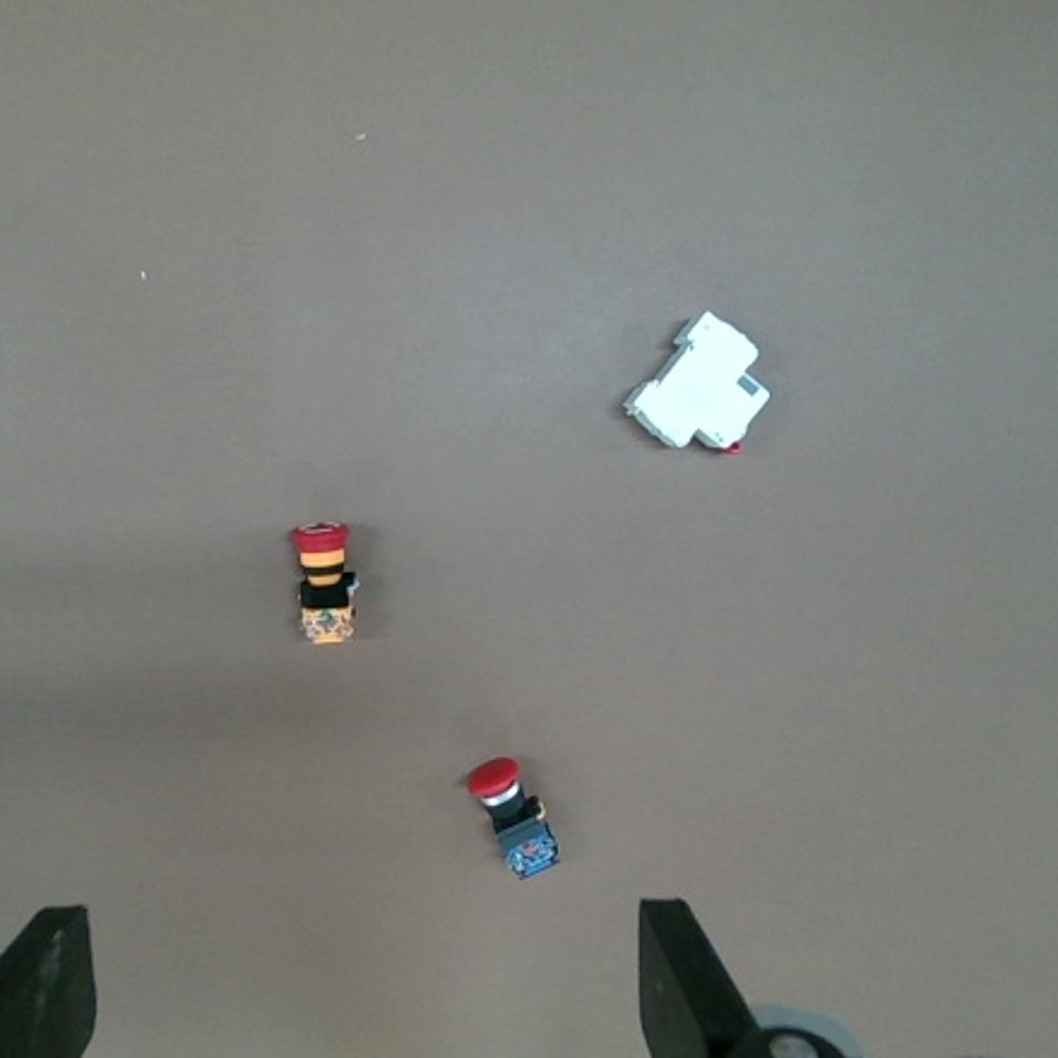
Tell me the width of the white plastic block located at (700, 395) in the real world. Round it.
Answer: 8 cm
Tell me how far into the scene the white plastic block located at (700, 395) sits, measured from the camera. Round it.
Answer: 59 cm
